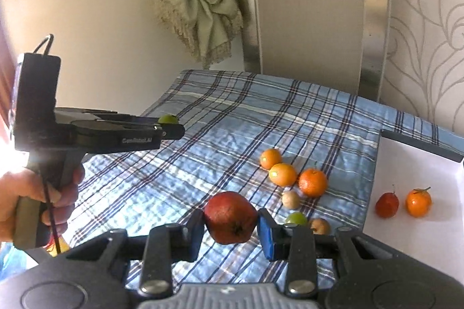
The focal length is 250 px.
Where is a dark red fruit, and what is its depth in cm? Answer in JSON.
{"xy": [231, 222], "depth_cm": 13.0}
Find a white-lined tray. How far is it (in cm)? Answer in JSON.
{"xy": [424, 233], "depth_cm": 23.4}
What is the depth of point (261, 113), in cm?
49.1
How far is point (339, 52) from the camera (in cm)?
52.4
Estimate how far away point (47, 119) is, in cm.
15.5
